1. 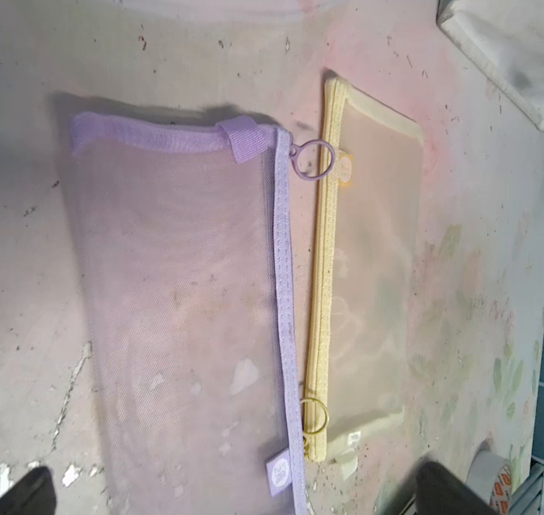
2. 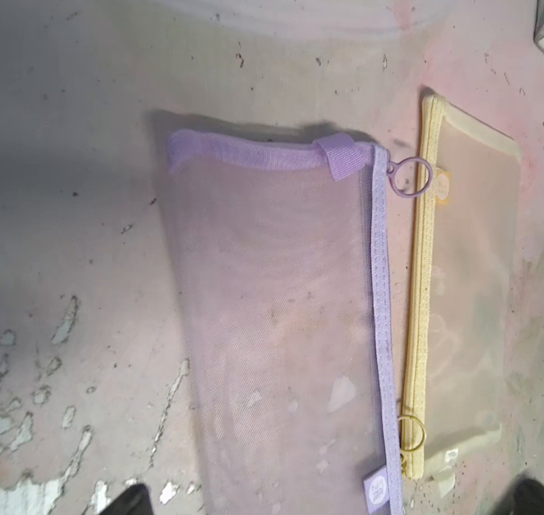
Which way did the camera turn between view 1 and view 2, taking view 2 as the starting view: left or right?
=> right
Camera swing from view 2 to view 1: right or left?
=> right
